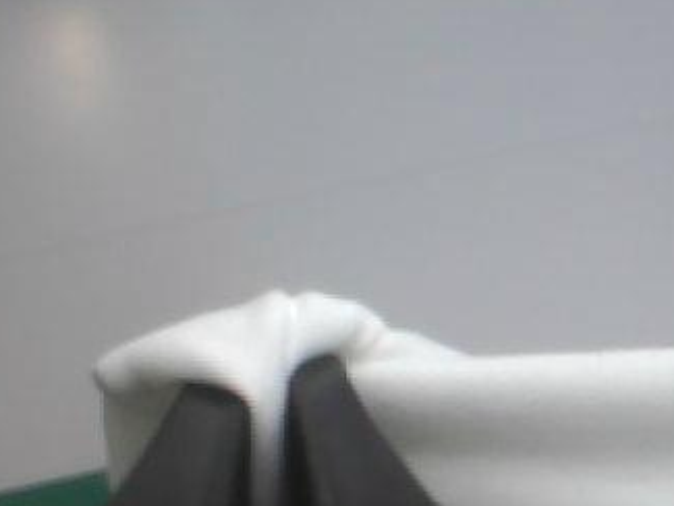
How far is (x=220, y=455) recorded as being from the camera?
0.093 m

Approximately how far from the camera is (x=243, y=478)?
96mm

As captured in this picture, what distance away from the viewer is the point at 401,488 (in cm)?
8.9

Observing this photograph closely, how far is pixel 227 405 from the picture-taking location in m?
0.103
